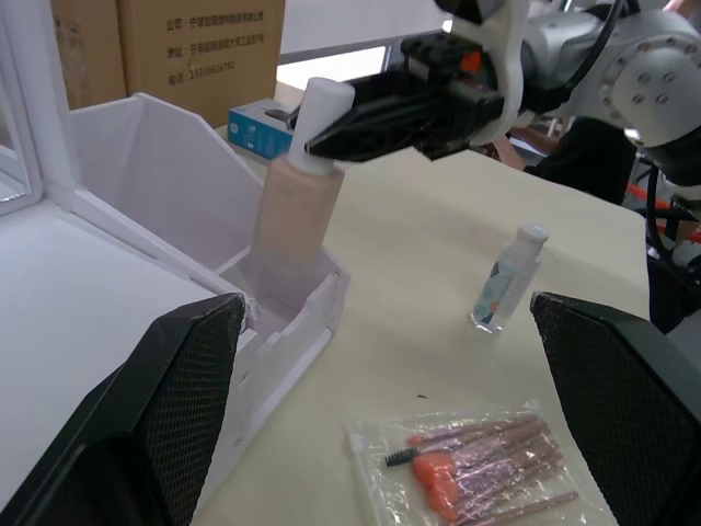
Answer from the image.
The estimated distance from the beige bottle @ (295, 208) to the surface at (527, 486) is 22 cm.
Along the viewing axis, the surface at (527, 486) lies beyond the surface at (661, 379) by 20 cm.
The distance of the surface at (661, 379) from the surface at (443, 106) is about 20 cm.
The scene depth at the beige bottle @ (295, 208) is 25 cm.
